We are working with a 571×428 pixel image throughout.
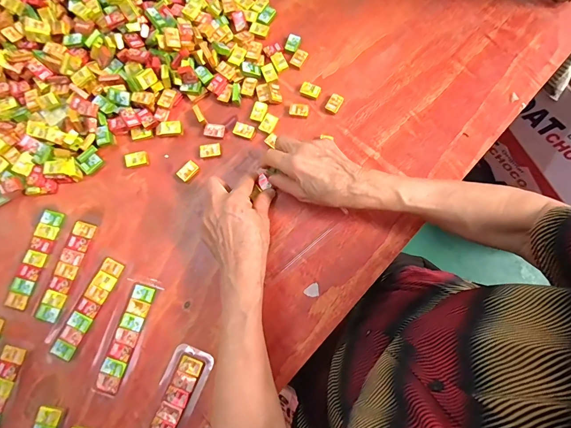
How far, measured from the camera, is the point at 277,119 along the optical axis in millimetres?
426

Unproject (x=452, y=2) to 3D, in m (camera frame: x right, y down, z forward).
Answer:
(0.242, -0.306, 0.442)

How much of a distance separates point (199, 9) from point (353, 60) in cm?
22.3

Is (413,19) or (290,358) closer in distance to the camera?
(290,358)

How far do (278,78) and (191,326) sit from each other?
33.9cm

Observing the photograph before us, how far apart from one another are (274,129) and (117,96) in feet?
0.657

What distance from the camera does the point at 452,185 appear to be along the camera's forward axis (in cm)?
33.7

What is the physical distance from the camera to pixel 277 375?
14.50 inches

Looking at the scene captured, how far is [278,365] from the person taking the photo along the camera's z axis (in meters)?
0.371

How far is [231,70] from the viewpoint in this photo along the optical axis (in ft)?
1.449

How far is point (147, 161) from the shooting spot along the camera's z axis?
437 mm

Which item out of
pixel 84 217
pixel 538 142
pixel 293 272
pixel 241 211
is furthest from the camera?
pixel 538 142

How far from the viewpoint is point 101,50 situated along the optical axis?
17.64 inches

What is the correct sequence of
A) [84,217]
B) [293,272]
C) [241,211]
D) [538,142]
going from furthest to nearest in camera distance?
[538,142], [84,217], [293,272], [241,211]

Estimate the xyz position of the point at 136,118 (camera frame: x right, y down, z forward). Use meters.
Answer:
(-0.187, -0.122, 0.433)

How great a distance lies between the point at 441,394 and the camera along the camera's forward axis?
0.258 meters

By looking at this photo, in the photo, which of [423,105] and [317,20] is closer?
[423,105]

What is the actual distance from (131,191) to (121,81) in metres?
0.142

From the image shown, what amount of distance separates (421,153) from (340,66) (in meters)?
0.164

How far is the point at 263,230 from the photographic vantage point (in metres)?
0.357

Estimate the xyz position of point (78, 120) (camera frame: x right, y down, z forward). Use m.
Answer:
(-0.256, -0.117, 0.433)

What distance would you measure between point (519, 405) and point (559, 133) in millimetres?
818

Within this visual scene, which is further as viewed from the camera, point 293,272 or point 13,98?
point 13,98
